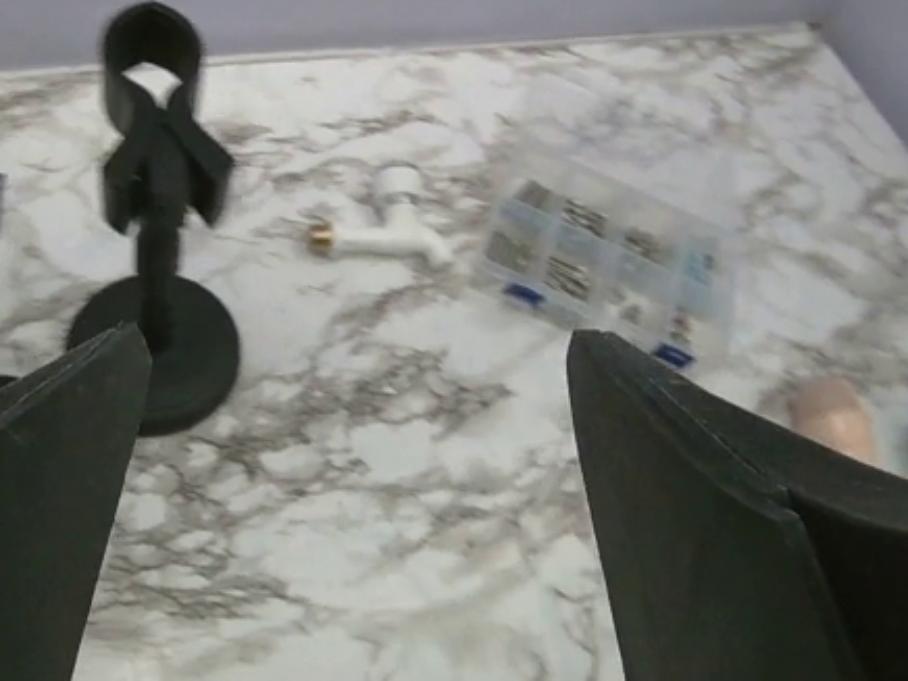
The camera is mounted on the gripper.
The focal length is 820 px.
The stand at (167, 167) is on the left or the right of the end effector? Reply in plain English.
Horizontally, the stand at (167, 167) is offset from the gripper to the left.
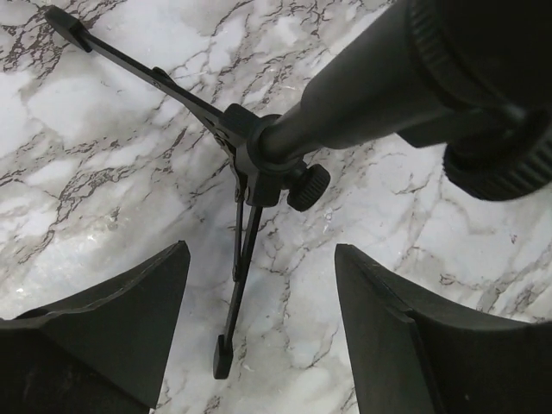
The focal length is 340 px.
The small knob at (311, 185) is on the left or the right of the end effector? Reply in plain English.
Horizontally, the small knob at (311, 185) is offset from the gripper to the right.
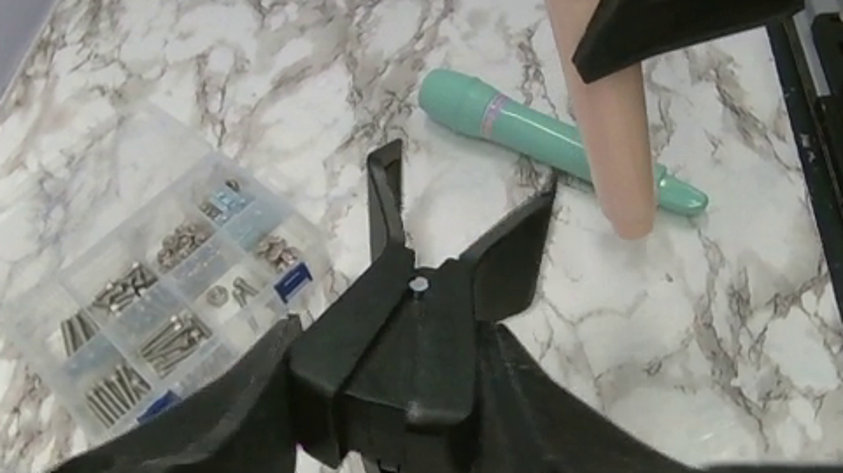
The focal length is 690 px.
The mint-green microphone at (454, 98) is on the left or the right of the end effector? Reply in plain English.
Horizontally, the mint-green microphone at (454, 98) is offset from the gripper to the right.
